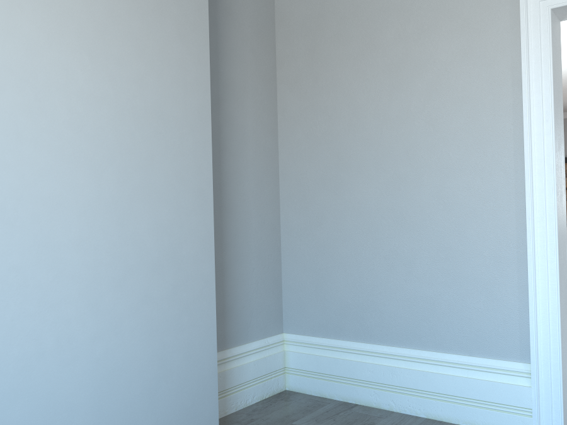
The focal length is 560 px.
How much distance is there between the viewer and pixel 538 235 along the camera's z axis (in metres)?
2.70

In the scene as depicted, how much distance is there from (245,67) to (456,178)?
1.43 metres

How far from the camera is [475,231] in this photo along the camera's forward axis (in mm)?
2905

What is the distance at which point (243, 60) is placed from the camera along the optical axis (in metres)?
3.42

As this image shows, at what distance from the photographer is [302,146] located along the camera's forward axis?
3563 millimetres

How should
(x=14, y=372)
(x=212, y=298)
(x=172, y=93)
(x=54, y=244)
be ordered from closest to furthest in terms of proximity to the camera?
(x=14, y=372) < (x=54, y=244) < (x=172, y=93) < (x=212, y=298)

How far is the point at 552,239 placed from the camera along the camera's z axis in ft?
8.77

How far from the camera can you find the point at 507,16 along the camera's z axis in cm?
281

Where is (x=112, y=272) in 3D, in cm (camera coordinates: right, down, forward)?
(-70, 25, 228)

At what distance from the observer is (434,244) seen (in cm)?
304

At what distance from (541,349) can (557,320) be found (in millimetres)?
164

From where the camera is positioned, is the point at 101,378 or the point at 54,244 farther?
the point at 101,378

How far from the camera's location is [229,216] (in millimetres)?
3269

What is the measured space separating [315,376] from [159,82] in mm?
2008

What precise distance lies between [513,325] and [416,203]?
0.80 meters

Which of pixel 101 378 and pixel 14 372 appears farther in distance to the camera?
pixel 101 378

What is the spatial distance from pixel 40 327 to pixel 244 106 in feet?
6.11

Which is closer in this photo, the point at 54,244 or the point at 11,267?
the point at 11,267

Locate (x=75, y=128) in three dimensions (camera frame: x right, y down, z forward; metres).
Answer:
(-0.81, -0.33, 2.17)

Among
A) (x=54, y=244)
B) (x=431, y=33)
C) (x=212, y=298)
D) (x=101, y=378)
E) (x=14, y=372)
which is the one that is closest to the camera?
(x=14, y=372)

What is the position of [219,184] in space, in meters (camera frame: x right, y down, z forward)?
(-0.37, -0.16, 3.21)

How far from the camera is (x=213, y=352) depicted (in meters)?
2.74

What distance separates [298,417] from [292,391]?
458mm
